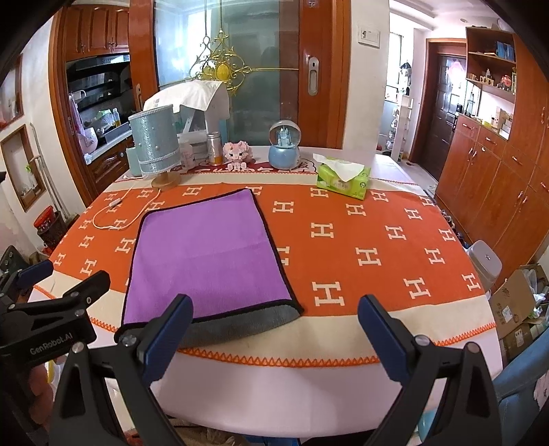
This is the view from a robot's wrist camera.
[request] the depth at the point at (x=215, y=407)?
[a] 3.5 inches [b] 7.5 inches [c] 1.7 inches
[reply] b
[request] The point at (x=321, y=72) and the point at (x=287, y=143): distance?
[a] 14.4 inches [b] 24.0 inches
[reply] a
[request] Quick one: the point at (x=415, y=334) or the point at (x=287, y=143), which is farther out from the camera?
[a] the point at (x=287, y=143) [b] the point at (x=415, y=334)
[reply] a
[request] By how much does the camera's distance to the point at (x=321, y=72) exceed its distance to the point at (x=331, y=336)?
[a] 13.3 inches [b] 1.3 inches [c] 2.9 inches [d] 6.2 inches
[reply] a
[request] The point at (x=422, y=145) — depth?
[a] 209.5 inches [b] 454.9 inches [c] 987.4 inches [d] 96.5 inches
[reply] d
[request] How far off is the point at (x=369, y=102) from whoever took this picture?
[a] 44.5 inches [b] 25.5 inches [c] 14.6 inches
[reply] b
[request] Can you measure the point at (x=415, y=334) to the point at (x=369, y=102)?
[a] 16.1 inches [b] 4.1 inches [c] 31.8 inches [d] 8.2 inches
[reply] c
